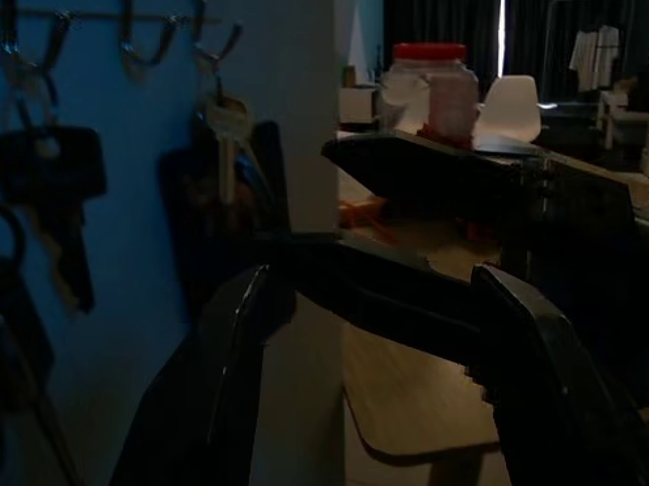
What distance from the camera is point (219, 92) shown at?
0.207 metres

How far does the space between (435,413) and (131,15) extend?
0.336m

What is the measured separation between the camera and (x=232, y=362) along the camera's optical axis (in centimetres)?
7.8

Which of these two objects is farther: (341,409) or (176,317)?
(341,409)

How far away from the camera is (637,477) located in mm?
62

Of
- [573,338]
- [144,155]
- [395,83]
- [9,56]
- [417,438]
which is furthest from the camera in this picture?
[395,83]

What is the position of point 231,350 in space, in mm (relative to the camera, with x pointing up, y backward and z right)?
(-16, -80, -14)

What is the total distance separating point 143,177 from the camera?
17.1 cm

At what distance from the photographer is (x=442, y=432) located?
14.59 inches

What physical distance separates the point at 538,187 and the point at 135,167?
0.124m

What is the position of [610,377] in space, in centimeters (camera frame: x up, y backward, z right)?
(-1.9, -7.4, 4.1)

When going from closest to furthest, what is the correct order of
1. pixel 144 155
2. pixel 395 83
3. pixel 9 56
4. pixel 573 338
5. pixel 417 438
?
1. pixel 573 338
2. pixel 9 56
3. pixel 144 155
4. pixel 417 438
5. pixel 395 83

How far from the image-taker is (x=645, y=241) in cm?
13.3

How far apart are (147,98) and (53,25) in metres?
0.042

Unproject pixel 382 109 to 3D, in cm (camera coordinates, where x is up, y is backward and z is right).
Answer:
(20.2, -77.1, 8.7)

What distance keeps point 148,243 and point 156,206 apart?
13 millimetres

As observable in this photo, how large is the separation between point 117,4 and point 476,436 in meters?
0.346

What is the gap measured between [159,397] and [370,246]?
83mm

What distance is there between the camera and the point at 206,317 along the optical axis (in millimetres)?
88

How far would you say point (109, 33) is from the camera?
0.488 feet

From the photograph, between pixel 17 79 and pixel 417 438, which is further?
pixel 417 438

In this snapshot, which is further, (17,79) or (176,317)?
(176,317)

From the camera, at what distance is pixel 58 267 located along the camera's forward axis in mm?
137
